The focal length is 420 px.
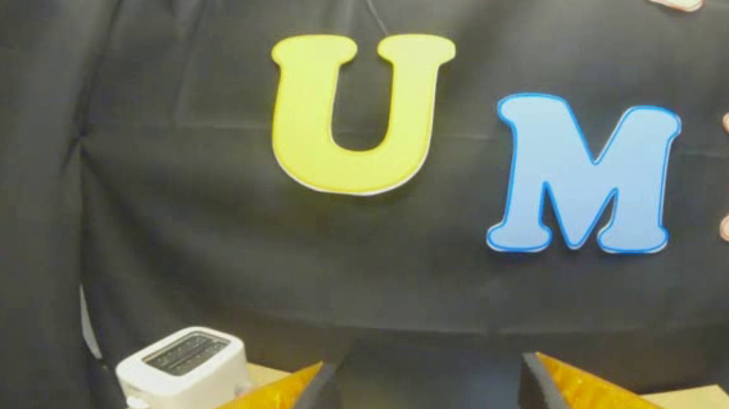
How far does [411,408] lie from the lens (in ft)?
1.444

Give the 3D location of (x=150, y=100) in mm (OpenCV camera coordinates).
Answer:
(-491, -255, 813)

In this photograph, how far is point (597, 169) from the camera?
637mm

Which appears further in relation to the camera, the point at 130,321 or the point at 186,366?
the point at 130,321

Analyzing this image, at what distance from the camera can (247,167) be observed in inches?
30.45

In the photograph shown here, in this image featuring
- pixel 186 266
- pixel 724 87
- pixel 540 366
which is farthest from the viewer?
pixel 186 266

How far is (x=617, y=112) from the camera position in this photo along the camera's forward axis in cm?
62.0

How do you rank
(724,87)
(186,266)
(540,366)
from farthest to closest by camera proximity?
(186,266), (724,87), (540,366)

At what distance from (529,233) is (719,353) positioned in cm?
58.9

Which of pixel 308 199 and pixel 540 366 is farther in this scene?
pixel 308 199

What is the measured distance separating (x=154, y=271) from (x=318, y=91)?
0.595 m

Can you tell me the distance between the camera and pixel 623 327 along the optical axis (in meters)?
0.648

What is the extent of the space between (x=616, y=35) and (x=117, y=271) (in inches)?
49.60

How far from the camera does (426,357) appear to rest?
58.6 cm

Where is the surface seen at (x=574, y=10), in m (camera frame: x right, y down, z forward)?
(0.380, -0.410, 0.610)

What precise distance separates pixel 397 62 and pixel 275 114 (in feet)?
0.830

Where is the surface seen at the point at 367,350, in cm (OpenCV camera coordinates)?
(-0.1, 26.0, 60.7)

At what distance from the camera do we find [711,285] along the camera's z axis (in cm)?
59.3

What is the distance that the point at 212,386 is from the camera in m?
0.558

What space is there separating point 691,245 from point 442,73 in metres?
0.612

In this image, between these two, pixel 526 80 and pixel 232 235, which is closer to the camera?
pixel 526 80

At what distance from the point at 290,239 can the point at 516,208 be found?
420mm

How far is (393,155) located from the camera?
708mm
